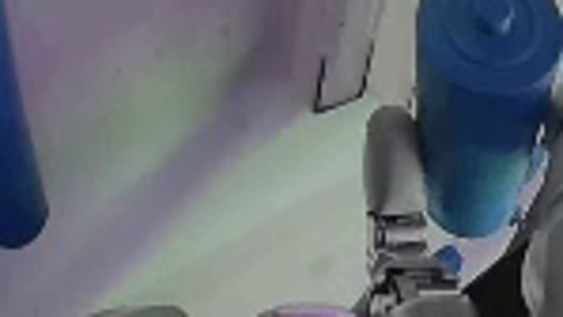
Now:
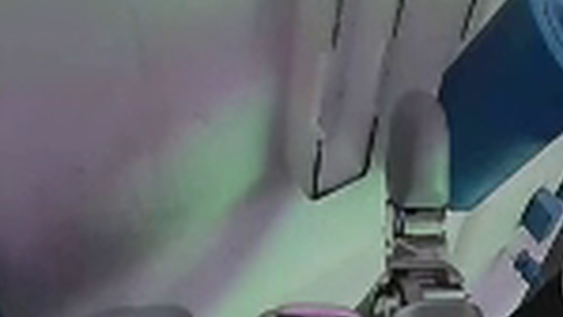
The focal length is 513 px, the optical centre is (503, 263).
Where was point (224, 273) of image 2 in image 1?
[241, 175]
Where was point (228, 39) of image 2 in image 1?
out of view
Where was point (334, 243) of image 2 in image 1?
[330, 160]
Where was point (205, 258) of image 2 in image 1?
[218, 160]
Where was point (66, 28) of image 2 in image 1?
out of view
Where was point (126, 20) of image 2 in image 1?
out of view
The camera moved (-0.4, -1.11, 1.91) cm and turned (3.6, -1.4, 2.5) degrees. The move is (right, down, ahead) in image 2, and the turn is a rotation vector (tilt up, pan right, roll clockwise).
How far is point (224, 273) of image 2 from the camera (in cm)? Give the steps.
In image 1: (241, 175)
Lens distortion: too large to triangulate
Depth ≈ 12.9 cm
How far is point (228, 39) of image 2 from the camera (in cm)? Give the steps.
In image 1: out of view, so can't triangulate
Depth ≈ 8.9 cm
